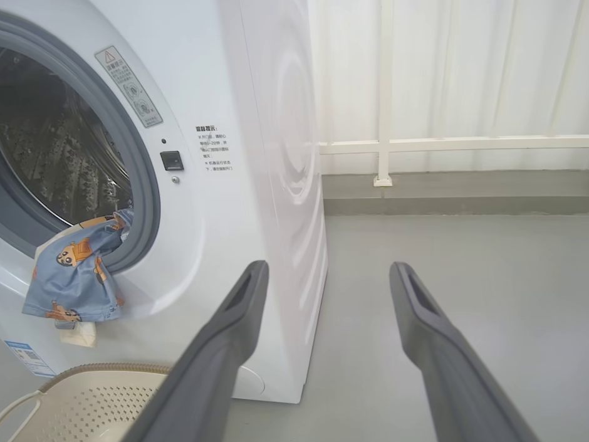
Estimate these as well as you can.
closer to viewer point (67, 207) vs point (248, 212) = point (248, 212)
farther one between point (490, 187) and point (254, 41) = point (490, 187)
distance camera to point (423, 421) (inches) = 19
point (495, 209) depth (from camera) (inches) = 42
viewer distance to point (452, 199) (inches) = 44
